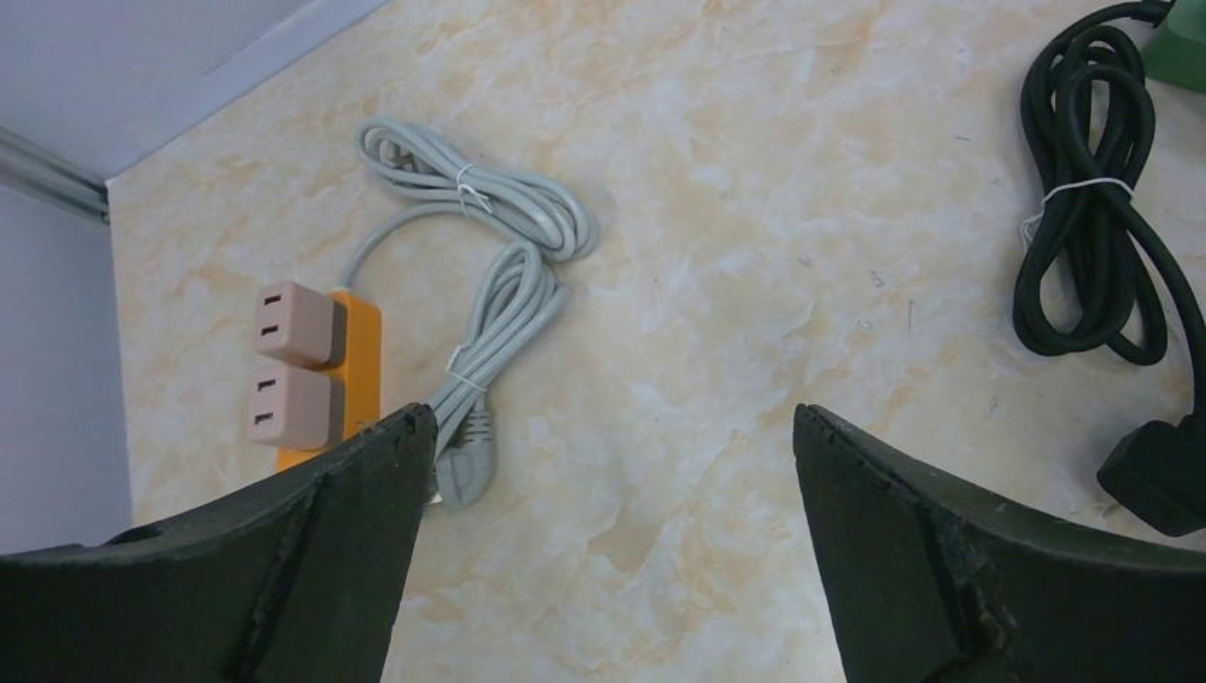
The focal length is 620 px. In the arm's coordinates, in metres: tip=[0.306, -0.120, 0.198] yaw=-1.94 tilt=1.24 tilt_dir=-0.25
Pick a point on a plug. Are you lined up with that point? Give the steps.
Plug: pixel (1154, 470)
Going straight down, the gripper lands at: (729, 496)
Gap right in the image ≈ 0.167 m
Gap up in the image ≈ 0.001 m
Image right, in the arm's axes = (cos(yaw), sin(yaw)) = (cos(-1.94), sin(-1.94)) = (-0.361, -0.933)
Image up, in the arm's axes = (-sin(yaw), cos(yaw)) = (0.933, -0.361)
Move = gap right × image right + gap up × image up = 0.167 × (-0.361, -0.933) + 0.001 × (0.933, -0.361) = (-0.059, -0.156) m
Target = tip + move = (0.306, -0.120) + (-0.059, -0.156) = (0.247, -0.276) m
Distance to move = √((-0.059)² + (-0.156)²) = 0.167 m
Lined up (within 0.02 m)? 0.167 ≥ 0.02, so no
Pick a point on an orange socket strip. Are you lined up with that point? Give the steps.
Orange socket strip: pixel (357, 373)
Going straight down, the gripper lands at: (729, 496)
Gap right in the image ≈ -0.215 m
Gap up in the image ≈ 0.078 m
Image right, in the arm's axes = (cos(yaw), sin(yaw)) = (cos(-1.94), sin(-1.94)) = (-0.361, -0.933)
Image up, in the arm's axes = (-sin(yaw), cos(yaw)) = (0.933, -0.361)
Move = gap right × image right + gap up × image up = -0.215 × (-0.361, -0.933) + 0.078 × (0.933, -0.361) = (0.150, 0.172) m
Target = tip + move = (0.306, -0.120) + (0.150, 0.172) = (0.456, 0.052) m
Distance to move = √(0.150² + 0.172²) = 0.228 m
Lined up (within 0.02 m)? 0.228 ≥ 0.02, so no
